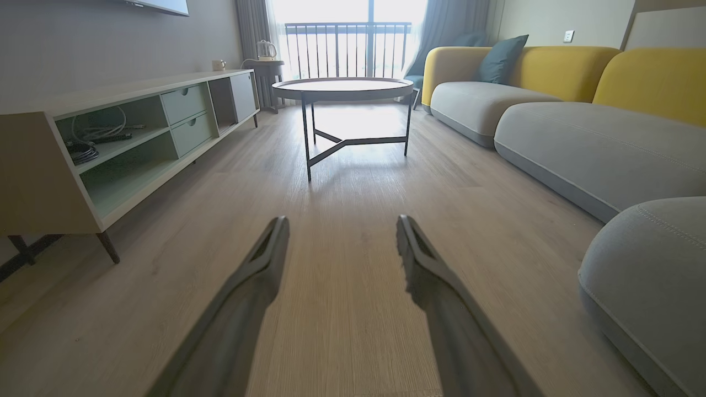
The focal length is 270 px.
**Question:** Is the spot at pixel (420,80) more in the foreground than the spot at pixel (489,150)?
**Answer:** No

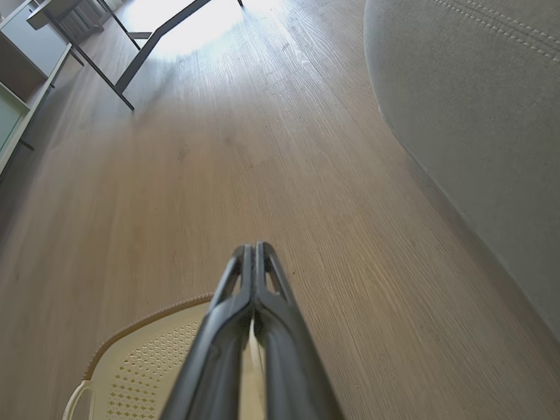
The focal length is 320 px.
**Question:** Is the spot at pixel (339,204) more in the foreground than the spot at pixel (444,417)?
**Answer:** No

